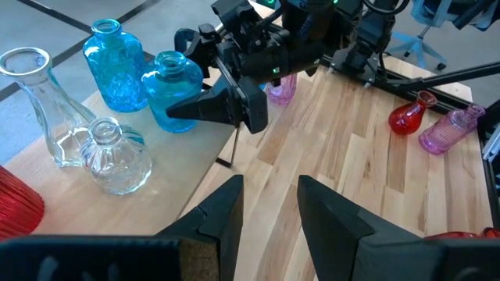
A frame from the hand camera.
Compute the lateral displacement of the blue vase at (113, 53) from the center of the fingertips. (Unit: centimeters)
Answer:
left by 16.5
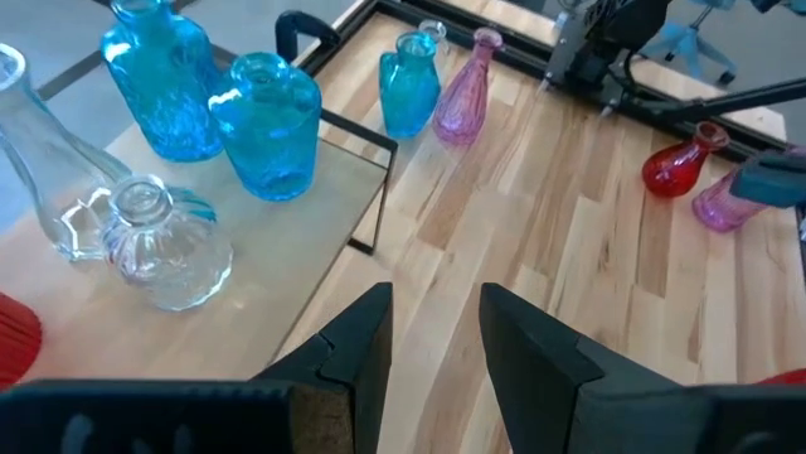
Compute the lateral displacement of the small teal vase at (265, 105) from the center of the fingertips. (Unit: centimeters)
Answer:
left by 9.5
